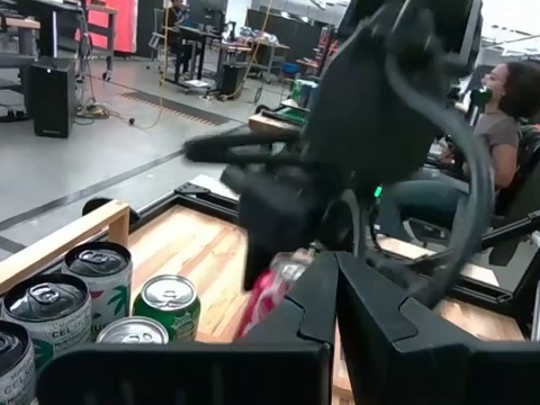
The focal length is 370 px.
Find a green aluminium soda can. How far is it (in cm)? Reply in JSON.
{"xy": [168, 303], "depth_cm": 34.2}
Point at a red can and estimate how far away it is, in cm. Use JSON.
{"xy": [275, 281], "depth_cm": 28.2}
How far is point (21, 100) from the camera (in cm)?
340.1
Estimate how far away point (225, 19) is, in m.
4.94
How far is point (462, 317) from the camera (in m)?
0.67
